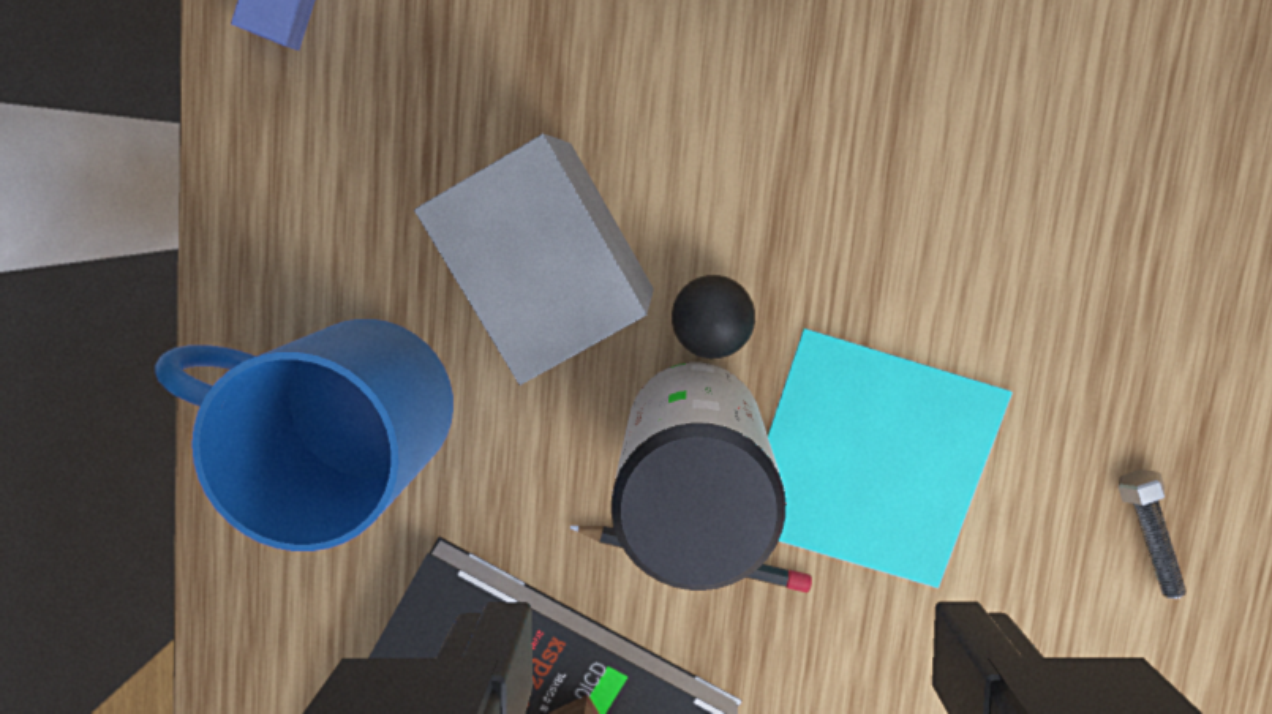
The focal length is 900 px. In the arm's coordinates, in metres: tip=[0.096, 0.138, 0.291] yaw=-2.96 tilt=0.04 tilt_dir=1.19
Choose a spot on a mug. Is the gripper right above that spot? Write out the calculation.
Mug: pixel (313, 428)
Spot straight below the gripper: (700, 341)
Error right in the picture ≈ -0.194 m
Error up in the picture ≈ -0.052 m
Picture right, in the arm's axes = (cos(yaw), sin(yaw)) = (cos(-2.96), sin(-2.96)) = (-0.984, -0.181)
Picture up, in the arm's axes = (-sin(yaw), cos(yaw)) = (0.181, -0.984)
Move = error right · picture right + error up · picture up = -0.194 · (-0.984, -0.181) + (-0.052) · (0.181, -0.984) = (0.181, 0.086) m
New position = tip + move = (0.096, 0.138) + (0.181, 0.086) = (0.277, 0.224) m
Length of the move = √(0.181² + 0.086²) = 0.200 m
Lined up (within 0.02 m)? 0.200 ≥ 0.02, so no
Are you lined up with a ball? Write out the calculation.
Ball: pixel (713, 316)
Spot straight below the gripper: (700, 341)
Error right in the picture ≈ 0.006 m
Error up in the picture ≈ 0.011 m
Picture right, in the arm's axes = (cos(yaw), sin(yaw)) = (cos(-2.96), sin(-2.96)) = (-0.984, -0.181)
Picture up, in the arm's axes = (-sin(yaw), cos(yaw)) = (0.181, -0.984)
Move = error right · picture right + error up · picture up = 0.006 · (-0.984, -0.181) + 0.011 · (0.181, -0.984) = (-0.004, -0.012) m
New position = tip + move = (0.096, 0.138) + (-0.004, -0.012) = (0.092, 0.126) m
Length of the move = √((-0.004)² + (-0.012)²) = 0.013 m
Lined up (within 0.02 m)? 0.013 < 0.02, so yes
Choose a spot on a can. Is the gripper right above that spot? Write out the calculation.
Can: pixel (697, 481)
Spot straight below the gripper: (700, 341)
Error right in the picture ≈ -0.002 m
Error up in the picture ≈ -0.037 m
Picture right, in the arm's axes = (cos(yaw), sin(yaw)) = (cos(-2.96), sin(-2.96)) = (-0.984, -0.181)
Picture up, in the arm's axes = (-sin(yaw), cos(yaw)) = (0.181, -0.984)
Move = error right · picture right + error up · picture up = -0.002 · (-0.984, -0.181) + (-0.037) · (0.181, -0.984) = (-0.005, 0.037) m
New position = tip + move = (0.096, 0.138) + (-0.005, 0.037) = (0.091, 0.175) m
Length of the move = √((-0.005)² + 0.037²) = 0.037 m
Lined up (within 0.02 m)? 0.037 ≥ 0.02, so no
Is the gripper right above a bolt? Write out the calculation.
Bolt: pixel (1154, 528)
Spot straight below the gripper: (700, 341)
Error right in the picture ≈ 0.225 m
Error up in the picture ≈ -0.097 m
Picture right, in the arm's axes = (cos(yaw), sin(yaw)) = (cos(-2.96), sin(-2.96)) = (-0.984, -0.181)
Picture up, in the arm's axes = (-sin(yaw), cos(yaw)) = (0.181, -0.984)
Move = error right · picture right + error up · picture up = 0.225 · (-0.984, -0.181) + (-0.097) · (0.181, -0.984) = (-0.239, 0.055) m
New position = tip + move = (0.096, 0.138) + (-0.239, 0.055) = (-0.143, 0.193) m
Length of the move = √((-0.239)² + 0.055²) = 0.245 m
Lined up (within 0.02 m)? 0.245 ≥ 0.02, so no
